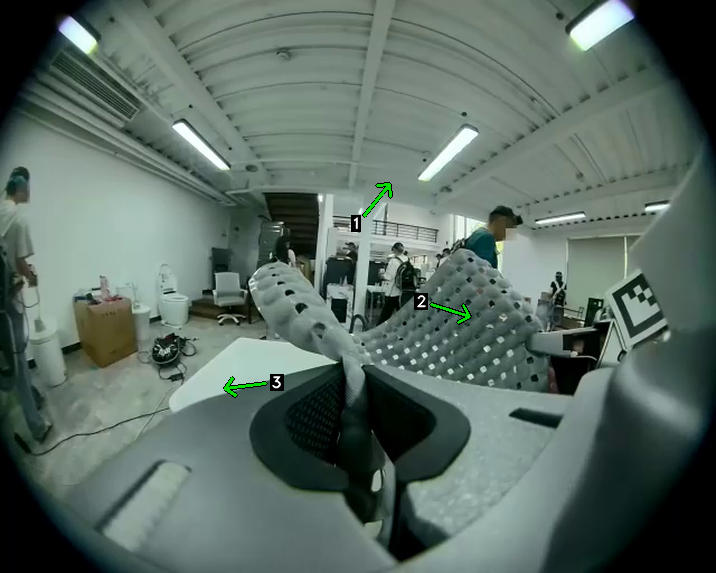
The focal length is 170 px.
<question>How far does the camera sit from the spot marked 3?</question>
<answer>roughly 0.56 m</answer>
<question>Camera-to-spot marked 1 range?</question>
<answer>roughly 3.09 m</answer>
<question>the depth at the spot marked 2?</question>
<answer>roughly 0.26 m</answer>
